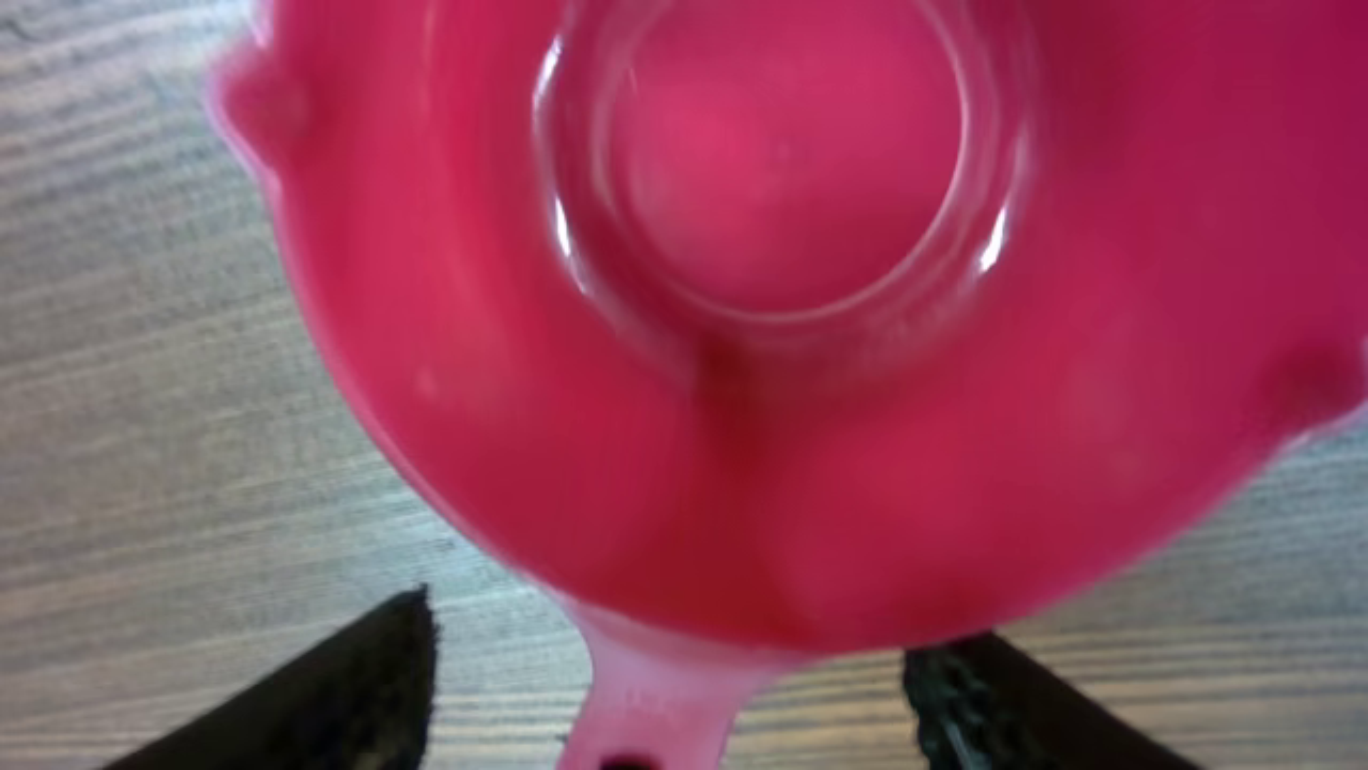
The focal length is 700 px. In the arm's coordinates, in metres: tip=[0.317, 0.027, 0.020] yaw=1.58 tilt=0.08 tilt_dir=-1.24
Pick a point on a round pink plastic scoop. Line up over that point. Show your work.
Round pink plastic scoop: pixel (834, 300)
Going straight down, the gripper lands at: (694, 489)
Gap right in the picture ≈ 0.020 m
Gap up in the picture ≈ 0.037 m
Picture right, in the arm's axes = (cos(yaw), sin(yaw)) = (cos(1.58), sin(1.58)) = (-0.009, 1.000)
Picture up, in the arm's axes = (-sin(yaw), cos(yaw)) = (-1.000, -0.009)
Move = gap right * picture right + gap up * picture up = 0.020 * (-0.009, 1.000) + 0.037 * (-1.000, -0.009) = (-0.037, 0.020) m
New position = tip + move = (0.317, 0.027) + (-0.037, 0.020) = (0.280, 0.047) m
Length of the move = sqrt((-0.037)^2 + 0.020^2) = 0.042 m
Lined up to begin with (within 0.02 m)? 0.042 >= 0.02, so no
